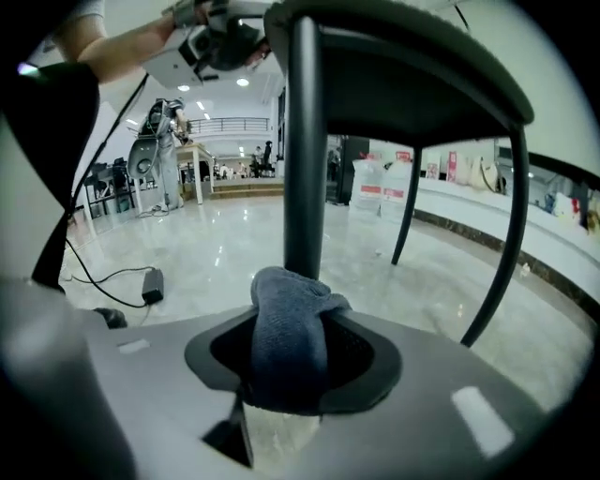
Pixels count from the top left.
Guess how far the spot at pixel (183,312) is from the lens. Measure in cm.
24.4 cm.
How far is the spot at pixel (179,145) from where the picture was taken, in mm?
1228 mm.
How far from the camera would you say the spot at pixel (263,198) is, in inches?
81.4 in.
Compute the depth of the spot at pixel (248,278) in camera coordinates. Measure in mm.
377 mm.
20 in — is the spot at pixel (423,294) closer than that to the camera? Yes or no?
Yes.
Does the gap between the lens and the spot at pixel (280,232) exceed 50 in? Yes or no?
No.
